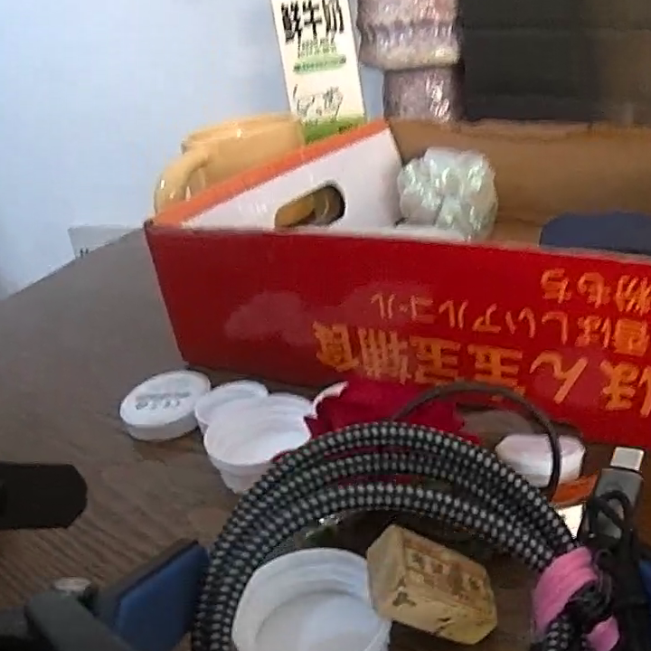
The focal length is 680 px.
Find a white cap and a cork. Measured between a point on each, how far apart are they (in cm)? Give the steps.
White cap: at (312, 624), depth ≈ 16.5 cm
Cork: at (434, 583), depth ≈ 15.1 cm
Offset across the image ≈ 3.4 cm
Depth offset = 16.5 − 15.1 = 1.4 cm
Distance = √(offset across the image² + depth offset²) = √(3.4² + 1.4²) = 3.7 cm
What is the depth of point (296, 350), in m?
0.270
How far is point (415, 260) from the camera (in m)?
0.219
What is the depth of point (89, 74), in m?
0.997
